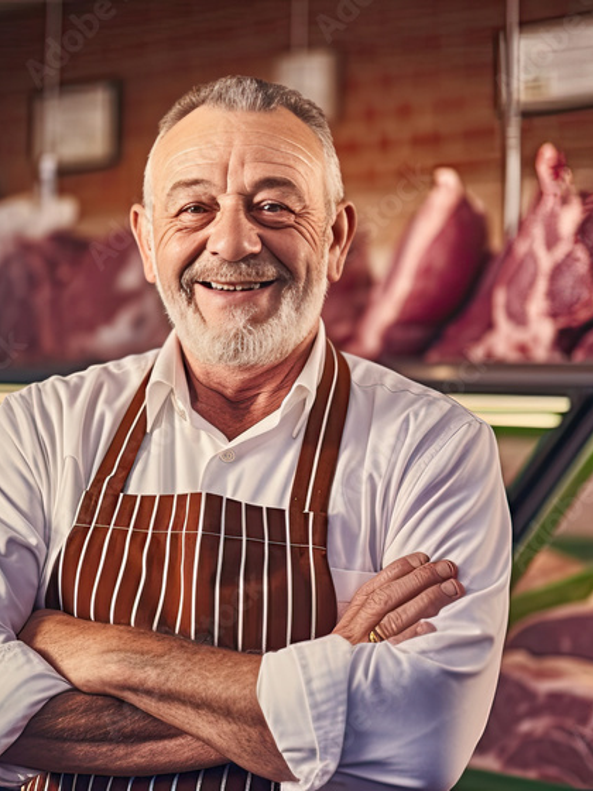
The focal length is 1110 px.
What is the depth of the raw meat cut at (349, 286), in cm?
253.5
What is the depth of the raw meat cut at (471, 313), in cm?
232.4
